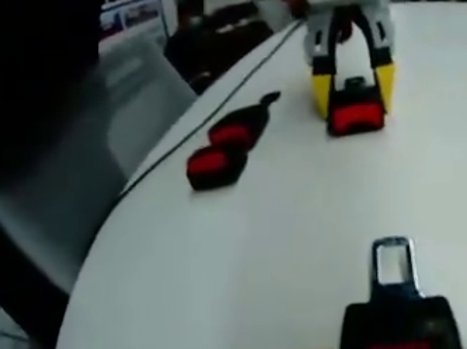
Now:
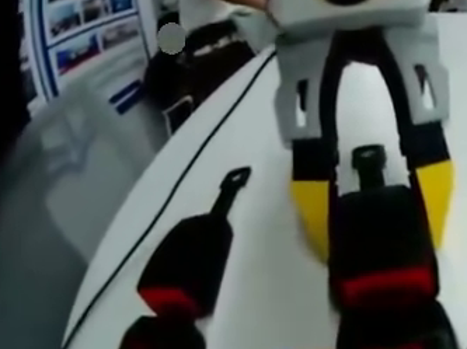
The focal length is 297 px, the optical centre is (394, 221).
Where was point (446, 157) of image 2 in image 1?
[392, 62]
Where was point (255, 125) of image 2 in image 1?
[282, 73]
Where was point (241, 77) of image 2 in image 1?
[265, 48]
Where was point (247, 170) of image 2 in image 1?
[278, 92]
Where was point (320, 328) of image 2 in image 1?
[318, 144]
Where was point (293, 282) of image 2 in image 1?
[306, 130]
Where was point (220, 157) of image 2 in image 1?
[257, 89]
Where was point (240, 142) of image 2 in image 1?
[271, 81]
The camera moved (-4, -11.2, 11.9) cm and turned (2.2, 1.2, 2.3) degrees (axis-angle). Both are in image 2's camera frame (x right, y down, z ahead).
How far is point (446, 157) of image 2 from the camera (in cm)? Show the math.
Match in image 1: (392, 62)
Lens distortion: too large to triangulate
Depth ≈ 15.2 cm
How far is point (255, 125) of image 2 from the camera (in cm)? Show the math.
Match in image 1: (282, 73)
Lens distortion: too large to triangulate
Depth ≈ 33.4 cm
